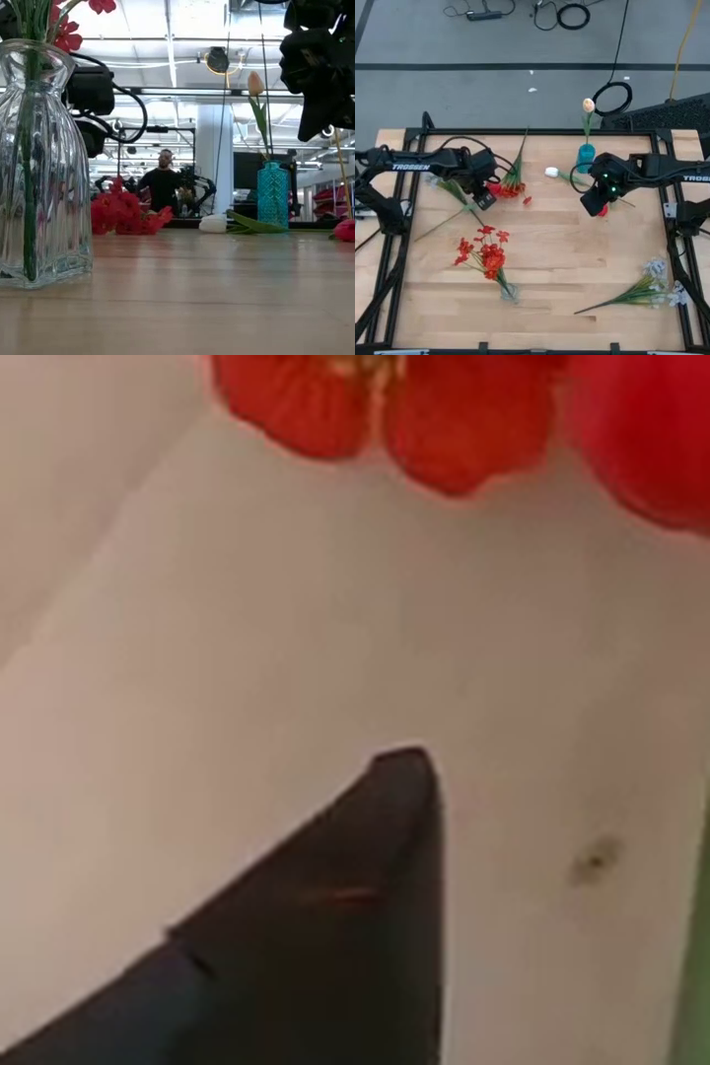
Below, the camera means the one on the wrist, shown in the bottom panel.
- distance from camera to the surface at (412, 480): 11.8 centimetres
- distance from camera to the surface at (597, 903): 14.1 centimetres
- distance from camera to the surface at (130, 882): 14.1 centimetres
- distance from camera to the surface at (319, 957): 7.4 centimetres
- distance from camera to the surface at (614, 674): 13.5 centimetres
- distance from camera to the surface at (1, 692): 13.6 centimetres
